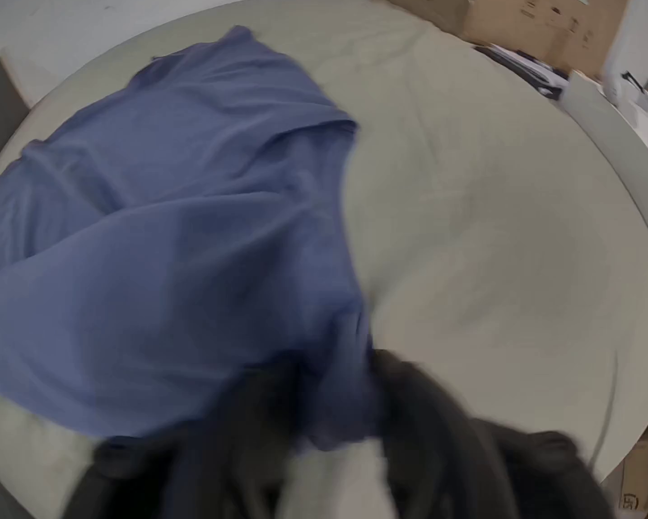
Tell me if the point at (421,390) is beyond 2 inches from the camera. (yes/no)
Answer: yes
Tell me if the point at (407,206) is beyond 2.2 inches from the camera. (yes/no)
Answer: yes
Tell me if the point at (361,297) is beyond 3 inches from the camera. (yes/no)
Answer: yes
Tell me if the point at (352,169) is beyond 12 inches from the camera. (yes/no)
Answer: no
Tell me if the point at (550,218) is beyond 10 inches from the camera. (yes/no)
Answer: no
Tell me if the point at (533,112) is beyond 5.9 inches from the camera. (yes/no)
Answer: yes
